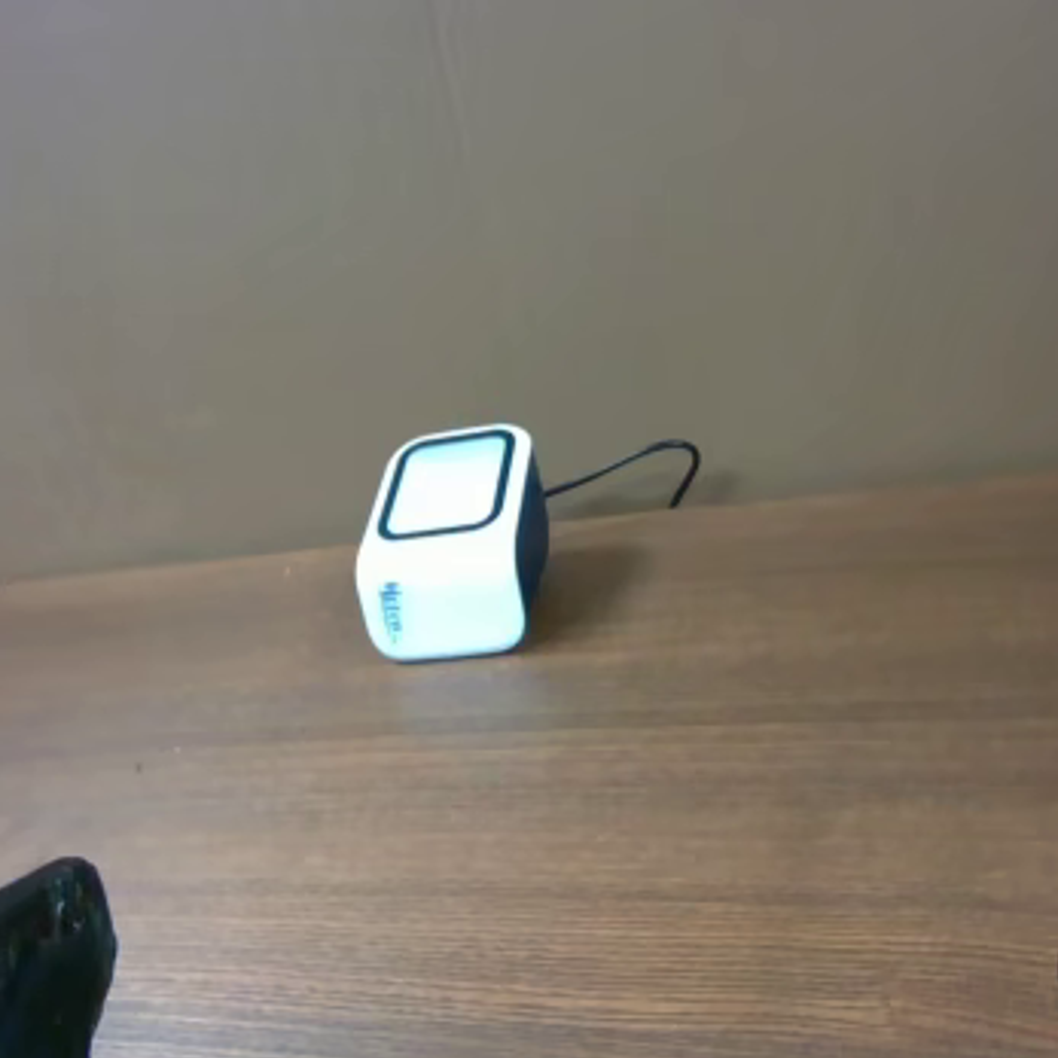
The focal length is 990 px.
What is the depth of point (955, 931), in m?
0.306
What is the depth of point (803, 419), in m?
0.623
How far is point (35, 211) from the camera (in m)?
0.653
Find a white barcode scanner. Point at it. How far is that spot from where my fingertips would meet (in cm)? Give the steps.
Where the fingertips would meet: pixel (586, 909), depth ≈ 9.5 cm
White barcode scanner: pixel (458, 522), depth ≈ 52.1 cm
Ahead = object depth − fingertip depth = 52.1 − 9.5 = 42.6 cm
Right of the fingertips ≈ -6.8 cm
Down from the fingertips ≈ -4.7 cm
Total distance = √(ahead² + right² + down²) = √(42.6² + (-6.8)² + (-4.7)²) = 43.4 cm
